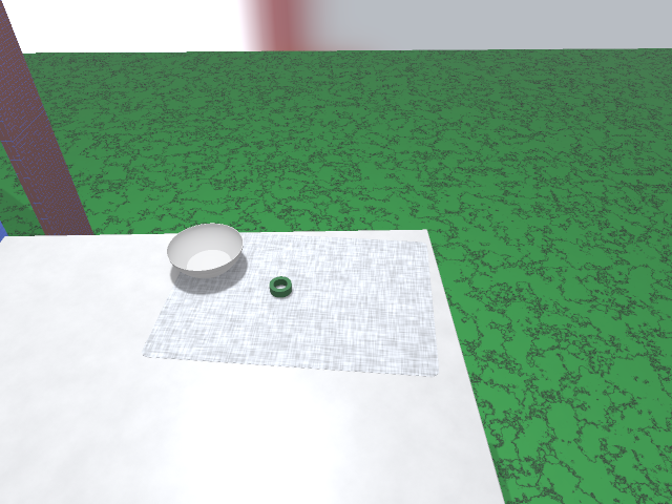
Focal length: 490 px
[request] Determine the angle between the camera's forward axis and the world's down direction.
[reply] approximately 50 deg
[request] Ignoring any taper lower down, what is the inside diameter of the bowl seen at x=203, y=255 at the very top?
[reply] approximately 18 cm
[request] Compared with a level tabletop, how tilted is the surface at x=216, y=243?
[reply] approximately 48 deg
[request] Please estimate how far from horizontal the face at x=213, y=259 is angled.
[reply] approximately 0 deg
